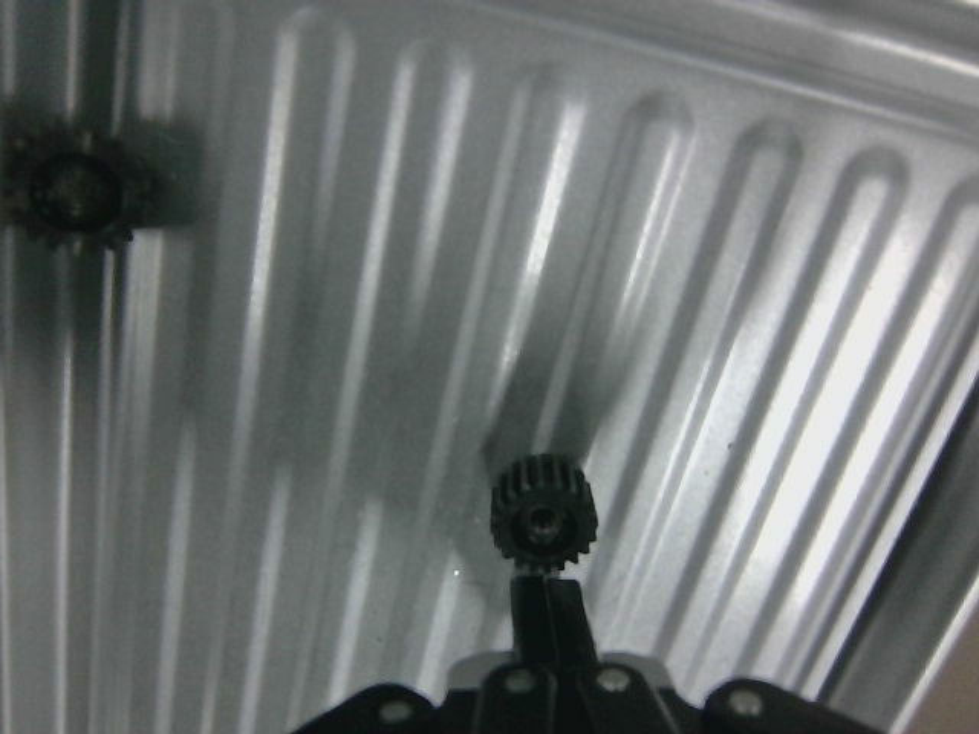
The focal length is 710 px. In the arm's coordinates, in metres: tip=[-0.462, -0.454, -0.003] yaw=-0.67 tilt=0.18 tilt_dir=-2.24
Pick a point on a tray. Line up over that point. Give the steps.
Tray: pixel (736, 305)
Where the gripper would land: (543, 614)
Offset right in the picture ~ 0.038 m
Offset up in the picture ~ 0.072 m
Picture right, in the arm's axes = (cos(yaw), sin(yaw)) = (cos(-0.67), sin(-0.67)) = (0.784, -0.621)
Picture up, in the arm's axes = (-sin(yaw), cos(yaw)) = (0.621, 0.784)
Move = offset right * picture right + offset up * picture up = 0.038 * (0.784, -0.621) + 0.072 * (0.621, 0.784) = (0.075, 0.033) m
Goal = tip + move = (-0.462, -0.454) + (0.075, 0.033) = (-0.387, -0.421) m
Distance to move = sqrt(0.075**2 + 0.033**2) = 0.082 m
Lined up already (within 0.02 m)? 0.082 >= 0.02, so no
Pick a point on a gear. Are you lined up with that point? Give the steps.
Gear: pixel (540, 519)
Where the gripper would land: (543, 614)
Offset right in the picture ~ -0.001 m
Offset up in the picture ~ 0.029 m
Picture right, in the arm's axes = (cos(yaw), sin(yaw)) = (cos(-0.67), sin(-0.67)) = (0.784, -0.621)
Picture up, in the arm's axes = (-sin(yaw), cos(yaw)) = (0.621, 0.784)
Move = offset right * picture right + offset up * picture up = -0.001 * (0.784, -0.621) + 0.029 * (0.621, 0.784) = (0.017, 0.023) m
Goal = tip + move = (-0.462, -0.454) + (0.017, 0.023) = (-0.445, -0.431) m
Distance to move = sqrt(0.017**2 + 0.023**2) = 0.029 m
Lined up (within 0.02 m)? 0.029 >= 0.02, so no
